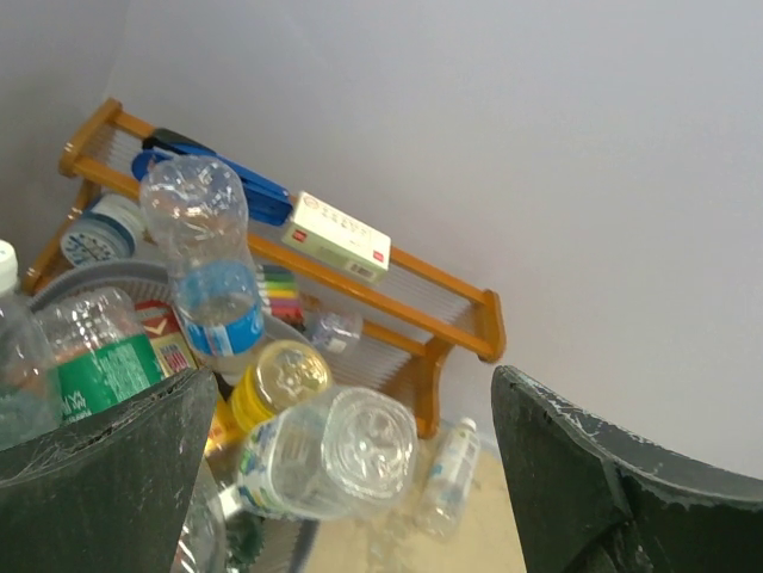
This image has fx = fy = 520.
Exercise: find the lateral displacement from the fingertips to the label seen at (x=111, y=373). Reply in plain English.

Seen from the wrist camera, the label seen at (x=111, y=373) is offset from the fingertips by 5.9 inches to the left.

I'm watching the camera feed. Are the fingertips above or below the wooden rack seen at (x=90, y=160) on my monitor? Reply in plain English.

In the picture, the fingertips are below the wooden rack seen at (x=90, y=160).

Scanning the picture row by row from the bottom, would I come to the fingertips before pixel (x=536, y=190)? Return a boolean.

True.

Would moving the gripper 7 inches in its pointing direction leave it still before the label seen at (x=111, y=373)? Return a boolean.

False

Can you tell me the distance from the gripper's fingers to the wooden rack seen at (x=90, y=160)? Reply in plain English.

From the end effector fingertips to the wooden rack it is 16.5 inches.

